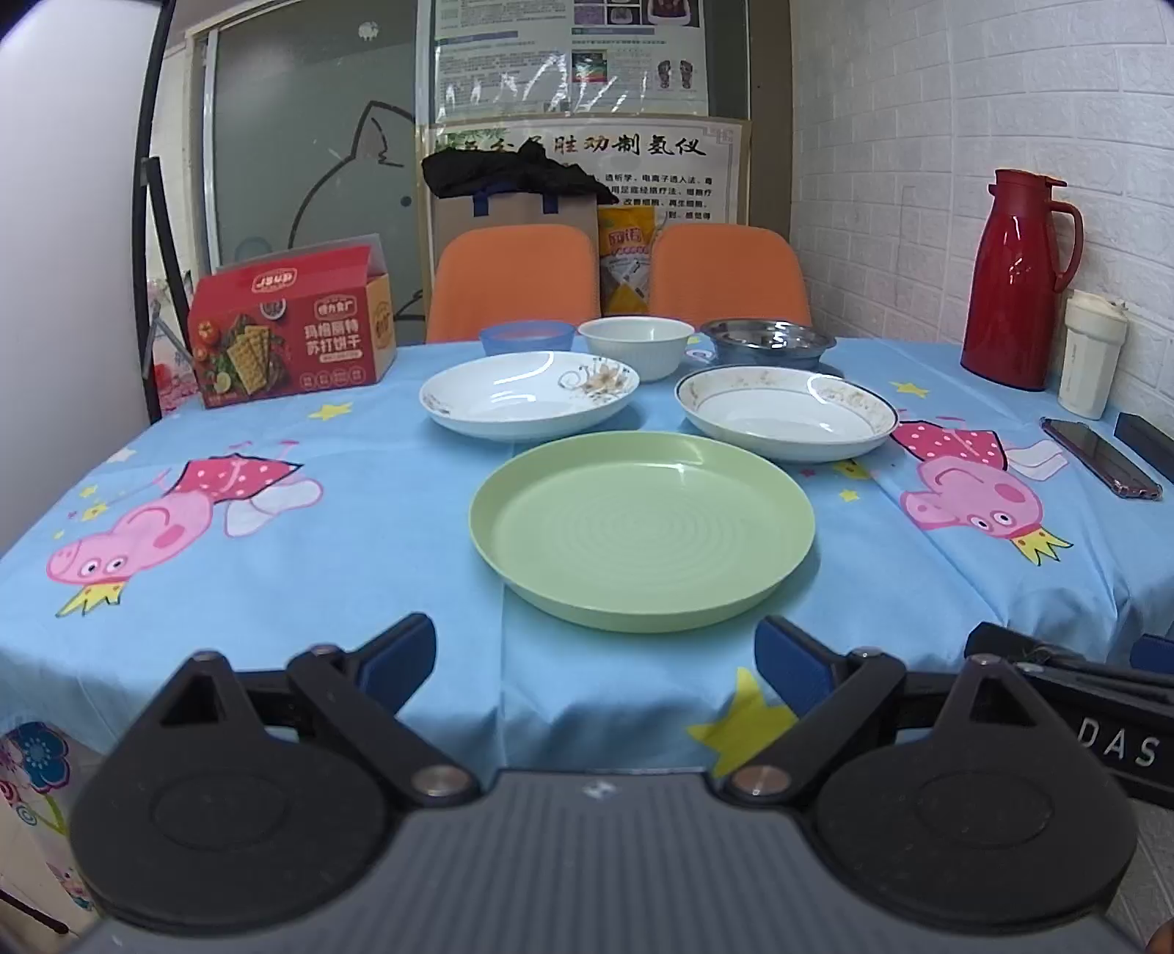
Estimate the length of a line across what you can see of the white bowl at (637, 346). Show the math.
True span ≈ 9.2 cm
Edge pixels: (588, 349), (686, 349)
Apparent span = 686 - 588 = 98 px
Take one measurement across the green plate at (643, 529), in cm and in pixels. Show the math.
True span ≈ 17.2 cm
Edge pixels: (469, 533), (816, 533)
Apparent span = 816 - 469 = 347 px
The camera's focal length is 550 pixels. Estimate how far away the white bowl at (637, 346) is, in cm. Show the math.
Depth = focal length × true span / apparent span = 550 × 9.2 / 98 = 51.6 cm
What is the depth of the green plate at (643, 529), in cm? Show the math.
Depth = focal length × true span / apparent span = 550 × 17.2 / 347 = 27.3 cm
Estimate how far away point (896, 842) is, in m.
0.044
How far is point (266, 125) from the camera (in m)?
1.187
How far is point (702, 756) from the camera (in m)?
0.192
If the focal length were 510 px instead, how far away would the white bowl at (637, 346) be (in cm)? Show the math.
Depth = focal length × true span / apparent span = 510 × 9.2 / 98 = 47.9 cm
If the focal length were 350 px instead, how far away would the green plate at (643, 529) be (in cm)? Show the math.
Depth = focal length × true span / apparent span = 350 × 17.2 / 347 = 17.3 cm
